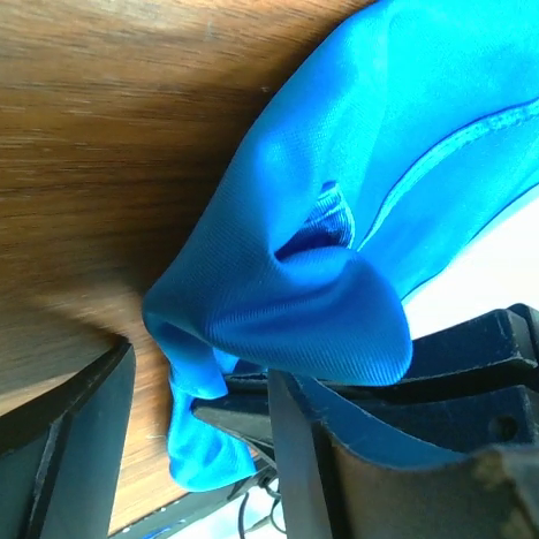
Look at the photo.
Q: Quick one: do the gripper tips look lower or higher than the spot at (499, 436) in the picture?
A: The gripper tips are higher in the picture.
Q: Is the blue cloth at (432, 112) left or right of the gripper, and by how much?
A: The left/right displacement of the blue cloth relative to the tool tip is 74 mm right.
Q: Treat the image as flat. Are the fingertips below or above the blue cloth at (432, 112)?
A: In the image, the fingertips are below the blue cloth at (432, 112).
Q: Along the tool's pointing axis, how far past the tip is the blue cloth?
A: The blue cloth lies ahead of the gripper tips, along the gripper axis, by 51 mm.
